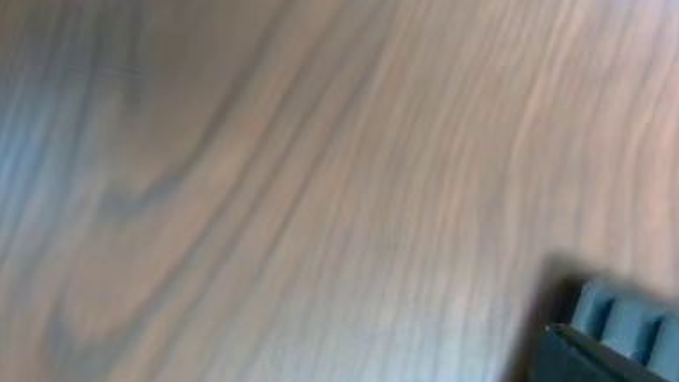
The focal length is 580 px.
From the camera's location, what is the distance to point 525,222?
278 millimetres

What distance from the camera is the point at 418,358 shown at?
0.877 ft

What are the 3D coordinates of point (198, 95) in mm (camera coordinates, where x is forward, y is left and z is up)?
(267, 68, 46)

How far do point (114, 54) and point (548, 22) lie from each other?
0.682ft

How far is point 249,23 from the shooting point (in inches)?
10.68

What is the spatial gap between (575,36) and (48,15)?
0.832ft

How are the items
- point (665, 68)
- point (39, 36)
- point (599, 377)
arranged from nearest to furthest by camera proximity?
point (599, 377), point (39, 36), point (665, 68)

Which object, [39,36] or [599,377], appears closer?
[599,377]

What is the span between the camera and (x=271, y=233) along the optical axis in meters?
0.266

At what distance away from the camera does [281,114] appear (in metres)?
0.270

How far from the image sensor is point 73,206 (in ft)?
0.844

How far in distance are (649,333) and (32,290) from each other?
0.887 ft

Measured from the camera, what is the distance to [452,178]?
27.6 centimetres

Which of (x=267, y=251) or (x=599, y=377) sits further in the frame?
(x=267, y=251)

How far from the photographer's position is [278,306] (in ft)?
0.866

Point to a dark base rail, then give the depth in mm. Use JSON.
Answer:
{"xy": [646, 327], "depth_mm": 266}

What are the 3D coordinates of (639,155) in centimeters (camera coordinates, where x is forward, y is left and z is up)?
(28.5, -13.4, 1.7)

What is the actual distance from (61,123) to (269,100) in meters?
0.101
